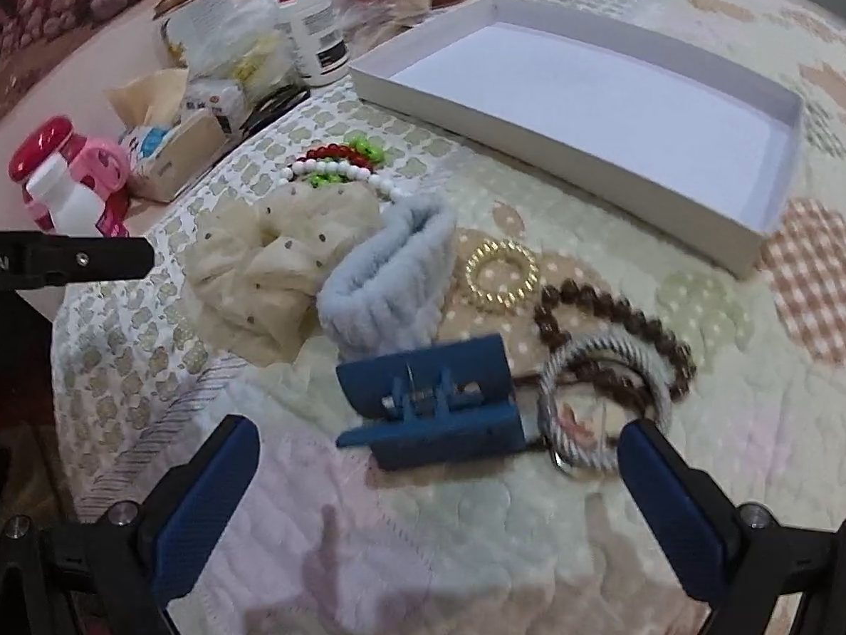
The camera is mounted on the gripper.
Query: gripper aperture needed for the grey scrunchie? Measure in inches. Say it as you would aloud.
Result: Two inches
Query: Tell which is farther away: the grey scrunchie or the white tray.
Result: The white tray
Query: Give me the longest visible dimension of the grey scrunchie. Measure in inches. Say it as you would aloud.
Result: Three inches
